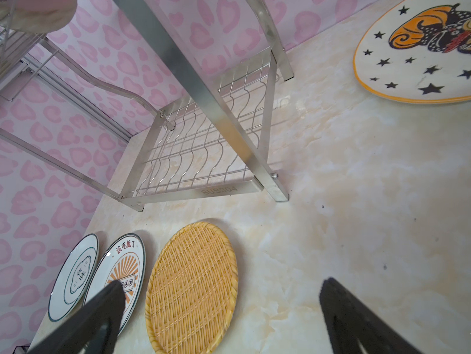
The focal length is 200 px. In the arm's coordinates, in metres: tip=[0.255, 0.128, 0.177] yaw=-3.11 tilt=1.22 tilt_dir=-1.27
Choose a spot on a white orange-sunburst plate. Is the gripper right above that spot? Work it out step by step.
White orange-sunburst plate: at (121, 263)
Spot straight below the gripper: (319, 320)
Error right in the picture ~ -0.394 m
Error up in the picture ~ 0.115 m
Picture right, in the arm's axes = (cos(yaw), sin(yaw)) = (cos(-3.11), sin(-3.11)) = (-1.000, -0.032)
Picture up, in the arm's axes = (-sin(yaw), cos(yaw)) = (0.032, -1.000)
Move = error right * picture right + error up * picture up = -0.394 * (-1.000, -0.032) + 0.115 * (0.032, -1.000) = (0.398, -0.102) m
Goal = tip + move = (0.255, 0.128) + (0.398, -0.102) = (0.653, 0.026) m
Distance to move = sqrt(0.398**2 + (-0.102)**2) = 0.411 m
Lined up (within 0.02 m)? 0.411 >= 0.02, so no
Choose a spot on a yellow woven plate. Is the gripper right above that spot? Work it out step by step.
Yellow woven plate: at (194, 277)
Spot straight below the gripper: (319, 320)
Error right in the picture ~ -0.168 m
Error up in the picture ~ 0.059 m
Picture right, in the arm's axes = (cos(yaw), sin(yaw)) = (cos(-3.11), sin(-3.11)) = (-1.000, -0.032)
Picture up, in the arm's axes = (-sin(yaw), cos(yaw)) = (0.032, -1.000)
Move = error right * picture right + error up * picture up = -0.168 * (-1.000, -0.032) + 0.059 * (0.032, -1.000) = (0.170, -0.054) m
Goal = tip + move = (0.255, 0.128) + (0.170, -0.054) = (0.425, 0.074) m
Distance to move = sqrt(0.170**2 + (-0.054)**2) = 0.178 m
Lined up (within 0.02 m)? 0.178 >= 0.02, so no
